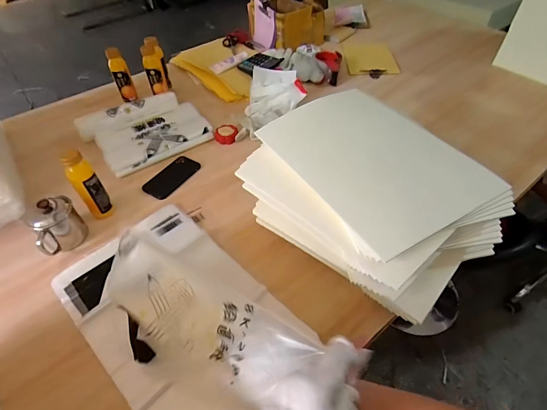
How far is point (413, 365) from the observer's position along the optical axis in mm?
1327

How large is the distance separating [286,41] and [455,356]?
4.385 feet

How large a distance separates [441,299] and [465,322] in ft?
0.759

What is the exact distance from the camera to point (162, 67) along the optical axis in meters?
1.032

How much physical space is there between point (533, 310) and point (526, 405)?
13.83 inches

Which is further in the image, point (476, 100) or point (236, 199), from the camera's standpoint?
point (476, 100)

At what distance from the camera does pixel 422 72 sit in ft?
3.570

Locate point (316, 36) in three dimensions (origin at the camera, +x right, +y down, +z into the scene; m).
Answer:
(0.163, -0.633, 1.255)

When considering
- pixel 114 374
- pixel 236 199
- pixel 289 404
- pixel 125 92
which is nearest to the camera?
pixel 289 404

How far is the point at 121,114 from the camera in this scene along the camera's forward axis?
0.951 meters

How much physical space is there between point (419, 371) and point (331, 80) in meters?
1.153

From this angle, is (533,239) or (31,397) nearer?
(31,397)

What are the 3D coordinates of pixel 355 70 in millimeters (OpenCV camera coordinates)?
(290, -475, 1178)

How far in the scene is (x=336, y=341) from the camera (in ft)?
1.039

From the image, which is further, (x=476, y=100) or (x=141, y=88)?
(x=141, y=88)

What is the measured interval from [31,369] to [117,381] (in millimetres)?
194

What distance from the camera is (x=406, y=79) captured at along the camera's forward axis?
1.136 m

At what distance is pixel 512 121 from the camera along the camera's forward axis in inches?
38.08

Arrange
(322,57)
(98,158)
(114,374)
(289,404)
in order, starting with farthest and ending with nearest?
(322,57) > (98,158) > (114,374) > (289,404)

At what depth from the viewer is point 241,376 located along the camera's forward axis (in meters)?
0.384

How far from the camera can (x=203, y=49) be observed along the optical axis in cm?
123.2

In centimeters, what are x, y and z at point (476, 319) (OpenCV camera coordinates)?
(79.7, 44.8, 131.1)

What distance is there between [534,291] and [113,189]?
5.173 ft
